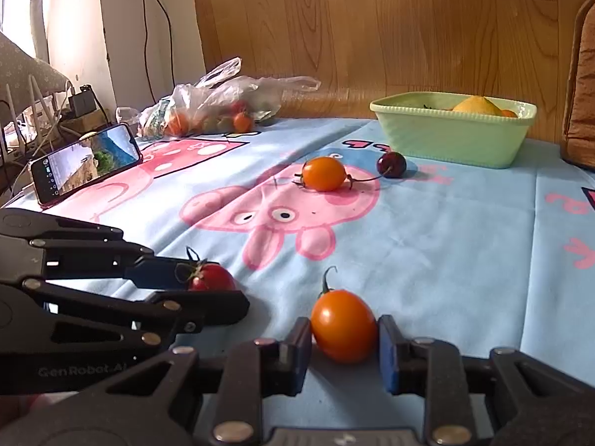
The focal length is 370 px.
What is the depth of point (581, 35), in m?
0.359
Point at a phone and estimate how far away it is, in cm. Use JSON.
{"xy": [107, 152], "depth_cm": 42.4}
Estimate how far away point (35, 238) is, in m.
0.139
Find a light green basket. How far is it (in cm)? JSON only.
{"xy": [468, 139], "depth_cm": 32.5}
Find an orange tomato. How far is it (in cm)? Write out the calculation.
Position in the image: (322, 174)
Edge pixels: (301, 174), (346, 174)
Span in pixels = 346 - 301 = 45 px
Physical span ≈ 3.7 cm
Depth = focal length · physical span / span in pixels = 370 · 3.7 / 45 = 30.4 cm
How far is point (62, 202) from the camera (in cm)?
36.5
